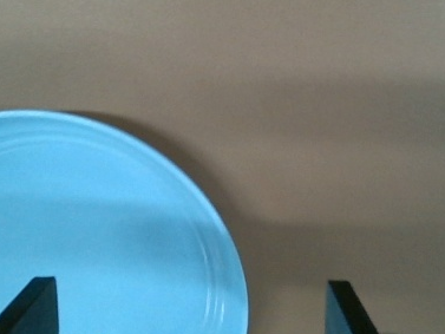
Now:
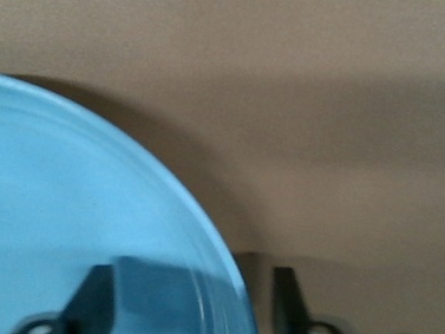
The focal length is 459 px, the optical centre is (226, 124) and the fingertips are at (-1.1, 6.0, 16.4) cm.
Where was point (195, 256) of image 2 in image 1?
[190, 212]
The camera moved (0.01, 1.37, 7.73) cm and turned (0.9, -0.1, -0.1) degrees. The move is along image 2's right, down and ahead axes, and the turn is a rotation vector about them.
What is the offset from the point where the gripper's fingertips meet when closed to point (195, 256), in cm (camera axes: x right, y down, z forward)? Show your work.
Match in image 1: (190, 212)
Lens distortion: too large to triangulate
Depth by eye: about 15.0 cm
Right of the camera = (x - centre x) * depth / focal length = (195 - 226) * 15.0 / 459 = -1.0 cm
Down from the camera = (y - centre y) * depth / focal length = (256 - 124) * 15.0 / 459 = 4.3 cm
From the fingertips = (right, down, depth) - fingertips = (-1.0, 4.3, 15.0) - (-1.1, 6.0, 16.4) = (0.1, -1.7, -1.4) cm
Between the fingers? maybe
